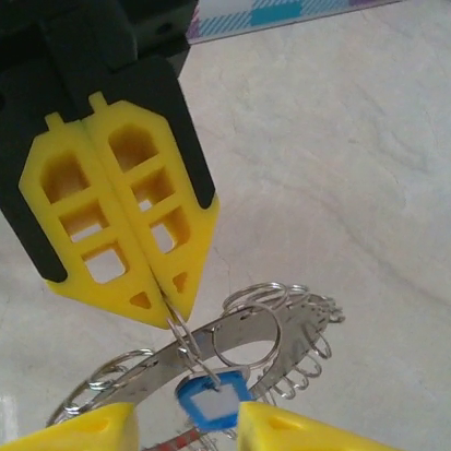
**Looking at the picture, are the fingertips to the right or to the left of the keys?**
Left

**The direction from the keys to the blue tag in the image: down or up?**
Down

